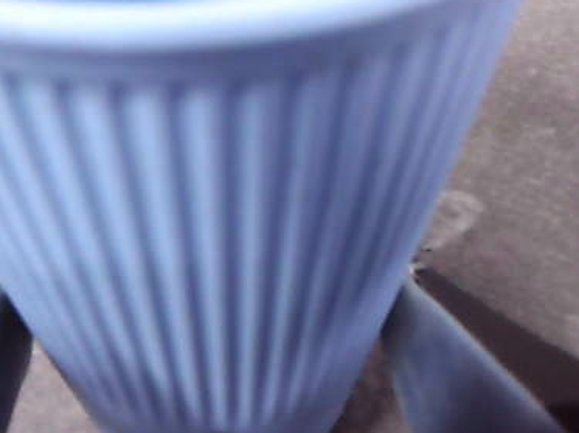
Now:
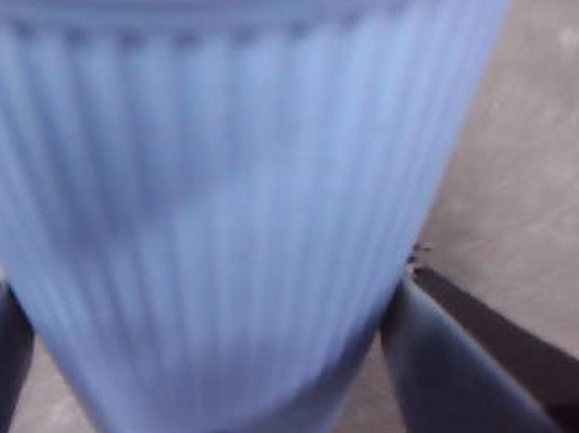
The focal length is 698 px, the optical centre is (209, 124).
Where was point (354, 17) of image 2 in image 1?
moved
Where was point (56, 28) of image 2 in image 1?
moved
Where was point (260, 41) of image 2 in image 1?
moved
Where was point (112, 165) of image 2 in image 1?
moved
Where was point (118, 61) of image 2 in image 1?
moved
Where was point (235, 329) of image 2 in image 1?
moved
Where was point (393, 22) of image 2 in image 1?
moved
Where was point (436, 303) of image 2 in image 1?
on the gripper
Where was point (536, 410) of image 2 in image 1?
on the gripper
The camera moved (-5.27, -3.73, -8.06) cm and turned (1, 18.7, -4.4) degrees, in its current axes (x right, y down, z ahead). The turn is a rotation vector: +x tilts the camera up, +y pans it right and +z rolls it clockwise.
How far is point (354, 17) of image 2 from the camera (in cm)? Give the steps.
Match in image 1: it moved, so can't triangulate
Depth ≈ 5.2 cm
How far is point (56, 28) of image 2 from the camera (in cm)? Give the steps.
Match in image 1: it moved, so can't triangulate
Depth ≈ 5.1 cm
